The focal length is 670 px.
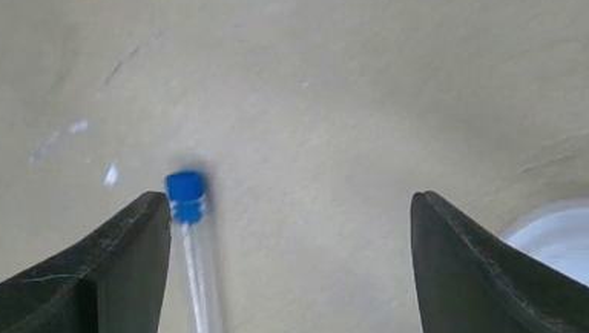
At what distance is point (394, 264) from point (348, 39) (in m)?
0.078

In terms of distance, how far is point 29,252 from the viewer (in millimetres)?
264

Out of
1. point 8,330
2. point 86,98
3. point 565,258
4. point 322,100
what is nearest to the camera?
point 8,330

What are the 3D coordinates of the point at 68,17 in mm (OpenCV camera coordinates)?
(-81, -53, 235)

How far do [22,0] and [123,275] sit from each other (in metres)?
0.167

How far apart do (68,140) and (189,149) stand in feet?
0.158

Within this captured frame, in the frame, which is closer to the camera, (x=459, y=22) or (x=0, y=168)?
(x=459, y=22)

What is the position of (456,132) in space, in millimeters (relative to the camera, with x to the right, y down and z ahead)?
(52, -11, 213)

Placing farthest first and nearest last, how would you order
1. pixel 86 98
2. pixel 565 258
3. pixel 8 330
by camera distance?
pixel 86 98
pixel 565 258
pixel 8 330

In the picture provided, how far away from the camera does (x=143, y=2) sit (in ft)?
0.745

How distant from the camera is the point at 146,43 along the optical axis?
23.1 centimetres

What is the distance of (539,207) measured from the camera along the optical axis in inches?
8.36

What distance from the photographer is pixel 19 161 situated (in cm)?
25.5

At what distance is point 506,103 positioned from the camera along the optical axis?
207 millimetres

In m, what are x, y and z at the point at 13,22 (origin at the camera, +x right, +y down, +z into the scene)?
(-0.103, -0.053, 0.241)

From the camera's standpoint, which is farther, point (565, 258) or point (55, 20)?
point (55, 20)

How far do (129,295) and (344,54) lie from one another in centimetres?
12.5

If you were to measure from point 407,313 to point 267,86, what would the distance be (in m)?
0.092

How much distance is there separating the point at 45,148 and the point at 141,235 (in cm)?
14.8

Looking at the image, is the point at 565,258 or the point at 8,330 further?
the point at 565,258

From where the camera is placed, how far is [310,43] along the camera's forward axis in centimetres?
21.7

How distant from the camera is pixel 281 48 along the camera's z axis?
22.0 cm

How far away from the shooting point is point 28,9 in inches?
9.38
